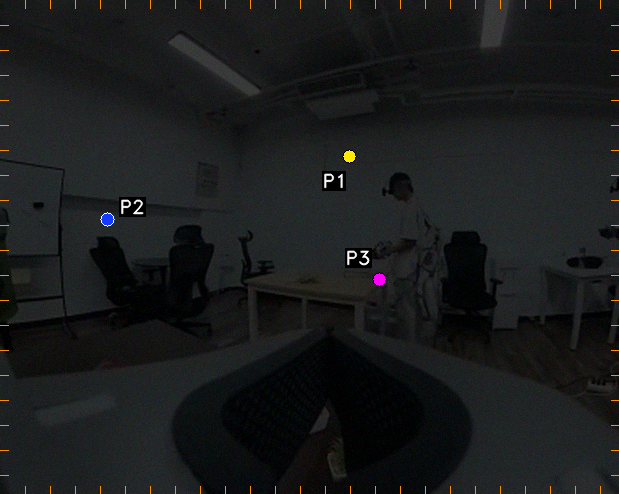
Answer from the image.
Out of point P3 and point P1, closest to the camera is point P3.
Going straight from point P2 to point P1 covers 3.38 metres.
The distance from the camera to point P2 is 2.63 metres.
